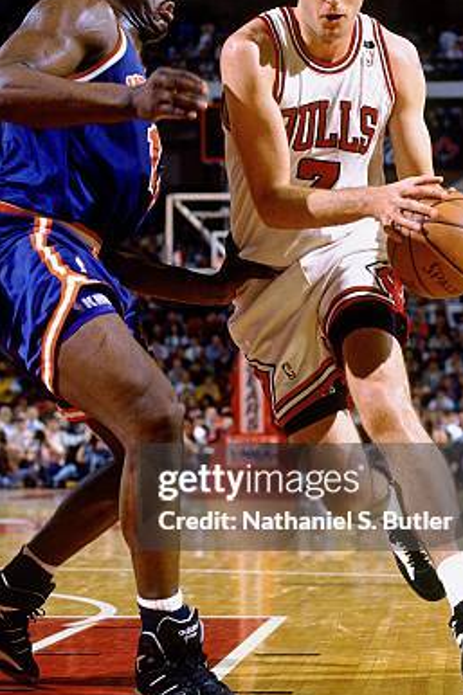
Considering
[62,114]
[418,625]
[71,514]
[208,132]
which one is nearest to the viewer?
[62,114]

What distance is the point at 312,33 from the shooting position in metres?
4.41

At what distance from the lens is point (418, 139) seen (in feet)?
14.8

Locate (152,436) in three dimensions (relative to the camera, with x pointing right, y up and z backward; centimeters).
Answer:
(-21, -23, -358)

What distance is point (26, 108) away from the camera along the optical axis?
11.8 feet

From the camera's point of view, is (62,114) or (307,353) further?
(307,353)

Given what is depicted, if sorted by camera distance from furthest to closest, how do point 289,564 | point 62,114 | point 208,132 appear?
1. point 208,132
2. point 289,564
3. point 62,114

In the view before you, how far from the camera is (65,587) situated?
7.40 m

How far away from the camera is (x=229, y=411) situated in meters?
19.4

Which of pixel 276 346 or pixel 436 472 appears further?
pixel 276 346

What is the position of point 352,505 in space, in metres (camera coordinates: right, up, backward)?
(0.44, -0.57, -4.99)

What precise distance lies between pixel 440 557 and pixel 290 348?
1.07 meters

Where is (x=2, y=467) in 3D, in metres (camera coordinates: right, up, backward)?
(-3.13, -1.64, -18.85)

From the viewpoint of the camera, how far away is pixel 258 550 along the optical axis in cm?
1017

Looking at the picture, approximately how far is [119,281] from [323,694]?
144cm

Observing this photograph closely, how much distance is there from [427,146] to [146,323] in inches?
779

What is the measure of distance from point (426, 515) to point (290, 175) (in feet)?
4.15

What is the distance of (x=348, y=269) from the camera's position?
4.34 m

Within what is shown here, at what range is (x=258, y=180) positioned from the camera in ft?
13.9

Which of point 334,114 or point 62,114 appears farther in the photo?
point 334,114

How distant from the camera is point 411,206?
12.7 ft

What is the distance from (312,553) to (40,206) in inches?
244

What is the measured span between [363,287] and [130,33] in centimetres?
106
